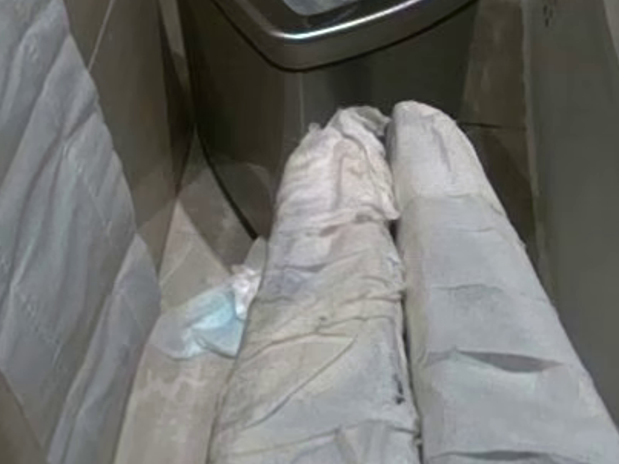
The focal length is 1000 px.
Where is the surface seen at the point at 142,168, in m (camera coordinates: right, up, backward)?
(-0.131, 0.049, -0.766)

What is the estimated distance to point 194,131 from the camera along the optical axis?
3.038 ft

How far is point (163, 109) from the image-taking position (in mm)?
810

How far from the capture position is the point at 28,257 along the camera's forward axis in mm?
310

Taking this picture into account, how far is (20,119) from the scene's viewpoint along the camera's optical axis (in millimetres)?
289

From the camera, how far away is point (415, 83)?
2.333ft

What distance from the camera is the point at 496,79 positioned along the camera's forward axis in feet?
3.34

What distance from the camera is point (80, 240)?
348 mm

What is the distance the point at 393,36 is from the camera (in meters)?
0.67

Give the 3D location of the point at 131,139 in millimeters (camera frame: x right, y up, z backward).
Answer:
(-132, 68, -726)

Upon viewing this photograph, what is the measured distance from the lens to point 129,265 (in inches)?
15.98
